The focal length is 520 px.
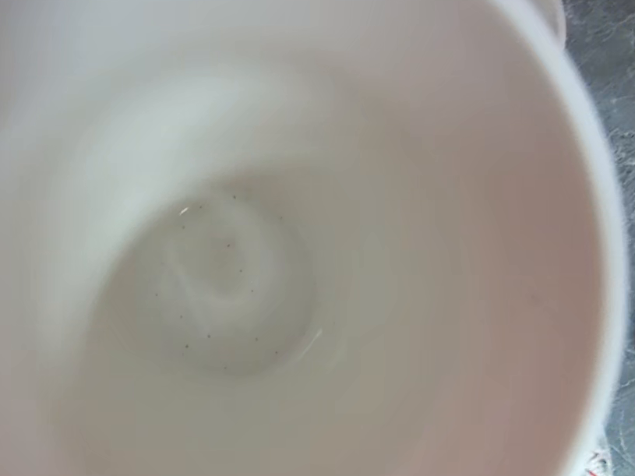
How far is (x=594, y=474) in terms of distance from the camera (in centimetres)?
21.4

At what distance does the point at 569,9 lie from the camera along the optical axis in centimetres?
24.3

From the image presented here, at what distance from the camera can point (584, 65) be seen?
9.51 inches

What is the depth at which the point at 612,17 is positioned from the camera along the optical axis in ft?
0.81
